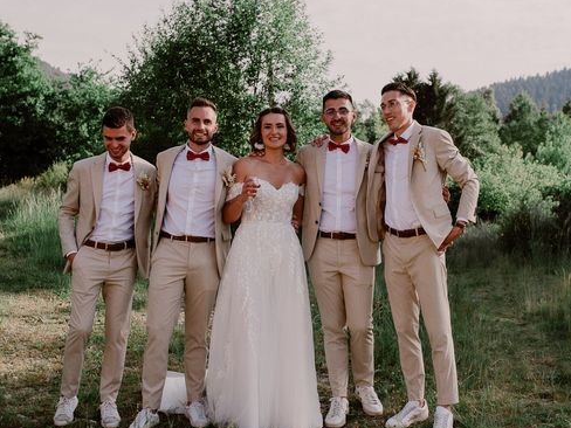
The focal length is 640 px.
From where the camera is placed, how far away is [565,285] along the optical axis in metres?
8.42

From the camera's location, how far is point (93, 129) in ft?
111

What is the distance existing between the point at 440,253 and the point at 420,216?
292 millimetres

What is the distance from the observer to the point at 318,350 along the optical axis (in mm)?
6721

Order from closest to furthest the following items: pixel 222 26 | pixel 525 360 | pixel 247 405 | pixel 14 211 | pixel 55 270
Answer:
pixel 247 405 < pixel 525 360 < pixel 55 270 < pixel 14 211 < pixel 222 26

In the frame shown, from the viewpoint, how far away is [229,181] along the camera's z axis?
4.42 metres

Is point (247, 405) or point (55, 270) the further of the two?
point (55, 270)

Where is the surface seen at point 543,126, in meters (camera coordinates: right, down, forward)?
(22.01, -7.44, 54.62)

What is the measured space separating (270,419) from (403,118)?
231 centimetres

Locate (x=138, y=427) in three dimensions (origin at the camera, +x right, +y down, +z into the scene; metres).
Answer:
(-1.01, 1.47, 4.36)

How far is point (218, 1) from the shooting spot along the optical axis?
1921cm

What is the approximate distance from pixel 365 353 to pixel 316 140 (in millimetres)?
1667

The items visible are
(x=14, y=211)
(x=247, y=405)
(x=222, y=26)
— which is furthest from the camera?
(x=222, y=26)

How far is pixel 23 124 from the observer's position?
33.7m

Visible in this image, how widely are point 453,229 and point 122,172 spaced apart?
2355 millimetres

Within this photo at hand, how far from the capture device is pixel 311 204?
473cm

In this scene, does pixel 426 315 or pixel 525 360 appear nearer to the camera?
pixel 426 315

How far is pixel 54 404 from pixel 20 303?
11.8 ft

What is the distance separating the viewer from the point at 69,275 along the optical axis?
9.63 metres

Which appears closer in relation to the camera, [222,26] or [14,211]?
[14,211]

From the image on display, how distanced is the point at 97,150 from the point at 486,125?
28582mm

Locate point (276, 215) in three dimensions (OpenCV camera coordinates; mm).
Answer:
(-64, 13, 4597)

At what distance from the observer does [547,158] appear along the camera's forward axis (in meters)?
44.9
